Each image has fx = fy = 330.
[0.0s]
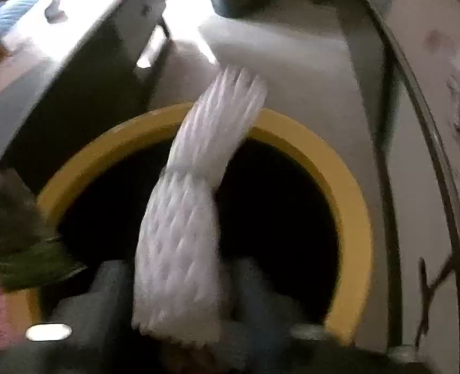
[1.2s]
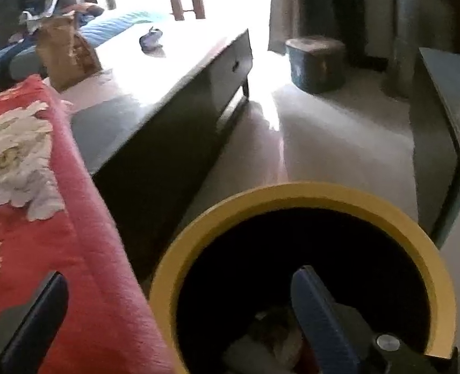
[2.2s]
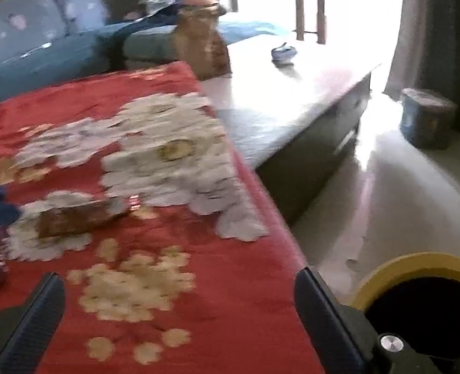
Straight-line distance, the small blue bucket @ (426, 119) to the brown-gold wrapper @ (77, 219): 168.4 cm.
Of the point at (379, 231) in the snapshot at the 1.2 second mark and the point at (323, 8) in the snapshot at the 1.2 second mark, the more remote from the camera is the point at (323, 8) in the snapshot at the 1.2 second mark.
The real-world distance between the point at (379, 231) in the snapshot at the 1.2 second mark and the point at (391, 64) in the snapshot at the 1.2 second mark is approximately 158.2 cm.
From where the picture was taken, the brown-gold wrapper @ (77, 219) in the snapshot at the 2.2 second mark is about 27.6 cm away.
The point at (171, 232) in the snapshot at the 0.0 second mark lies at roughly 11.1 cm from the camera.
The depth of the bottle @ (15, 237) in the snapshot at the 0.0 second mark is 12.8 cm.
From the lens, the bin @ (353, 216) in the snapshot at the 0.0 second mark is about 19.8 cm away.
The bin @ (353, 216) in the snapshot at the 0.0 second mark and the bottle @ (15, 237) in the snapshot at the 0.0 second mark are 18.9 cm apart.
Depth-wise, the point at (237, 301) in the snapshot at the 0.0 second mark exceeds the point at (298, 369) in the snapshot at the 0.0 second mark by 2.9 cm.
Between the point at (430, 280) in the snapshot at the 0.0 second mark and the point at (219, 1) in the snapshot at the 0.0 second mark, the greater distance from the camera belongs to the point at (219, 1) in the snapshot at the 0.0 second mark.
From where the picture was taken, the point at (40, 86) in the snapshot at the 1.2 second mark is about 57.4 cm away.
